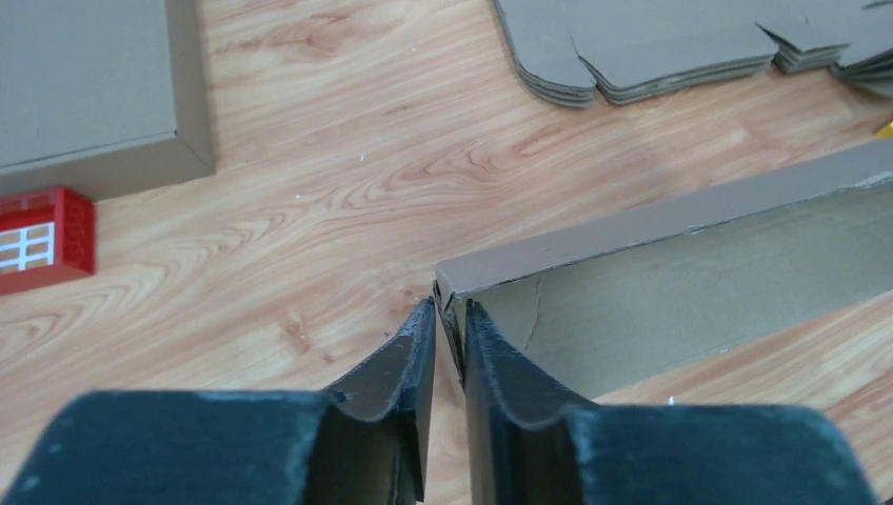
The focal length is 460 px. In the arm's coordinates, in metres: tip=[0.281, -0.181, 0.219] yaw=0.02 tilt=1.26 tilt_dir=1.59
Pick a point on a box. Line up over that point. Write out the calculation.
Box: pixel (103, 100)
Spot straight below the gripper: (449, 377)
Gap right in the image ≈ -0.261 m
Gap up in the image ≈ 0.192 m
Image right, in the arm's axes = (cos(yaw), sin(yaw)) = (cos(0.02), sin(0.02)) = (1.000, 0.020)
Image up, in the arm's axes = (-sin(yaw), cos(yaw)) = (-0.020, 1.000)
Move = gap right × image right + gap up × image up = -0.261 × (1.000, 0.020) + 0.192 × (-0.020, 1.000) = (-0.265, 0.187) m
Goal = tip + move = (0.281, -0.181) + (-0.265, 0.187) = (0.016, 0.006) m
Length of the move = √((-0.265)² + 0.187²) = 0.324 m
Lined up before the move (within 0.02 m)? 0.324 ≥ 0.02, so no
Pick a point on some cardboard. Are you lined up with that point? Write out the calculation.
Cardboard: pixel (624, 295)
Spot straight below the gripper: (449, 377)
Gap right in the image ≈ 0.064 m
Gap up in the image ≈ 0.010 m
Image right, in the arm's axes = (cos(yaw), sin(yaw)) = (cos(0.02), sin(0.02)) = (1.000, 0.020)
Image up, in the arm's axes = (-sin(yaw), cos(yaw)) = (-0.020, 1.000)
Move = gap right × image right + gap up × image up = 0.064 × (1.000, 0.020) + 0.010 × (-0.020, 1.000) = (0.064, 0.011) m
Goal = tip + move = (0.281, -0.181) + (0.064, 0.011) = (0.345, -0.170) m
Length of the move = √(0.064² + 0.011²) = 0.065 m
Lined up (within 0.02 m)? 0.065 ≥ 0.02, so no
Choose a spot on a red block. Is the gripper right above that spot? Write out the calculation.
Red block: pixel (47, 218)
Spot straight below the gripper: (449, 377)
Gap right in the image ≈ -0.312 m
Gap up in the image ≈ 0.114 m
Image right, in the arm's axes = (cos(yaw), sin(yaw)) = (cos(0.02), sin(0.02)) = (1.000, 0.020)
Image up, in the arm's axes = (-sin(yaw), cos(yaw)) = (-0.020, 1.000)
Move = gap right × image right + gap up × image up = -0.312 × (1.000, 0.020) + 0.114 × (-0.020, 1.000) = (-0.314, 0.108) m
Goal = tip + move = (0.281, -0.181) + (-0.314, 0.108) = (-0.033, -0.073) m
Length of the move = √((-0.314)² + 0.108²) = 0.332 m
Lined up (within 0.02 m)? 0.332 ≥ 0.02, so no
